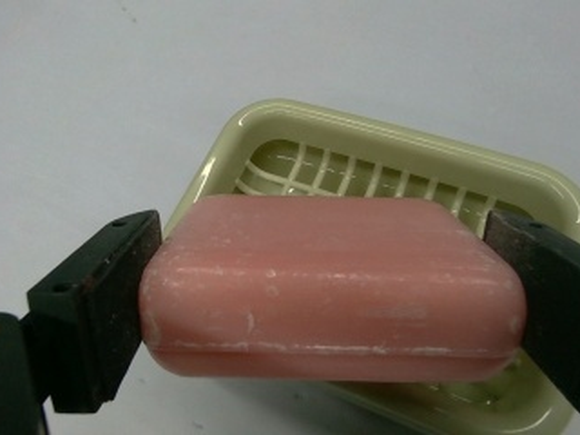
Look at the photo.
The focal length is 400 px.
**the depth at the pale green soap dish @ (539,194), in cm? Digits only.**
12.1

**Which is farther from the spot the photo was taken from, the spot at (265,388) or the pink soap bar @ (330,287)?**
spot at (265,388)

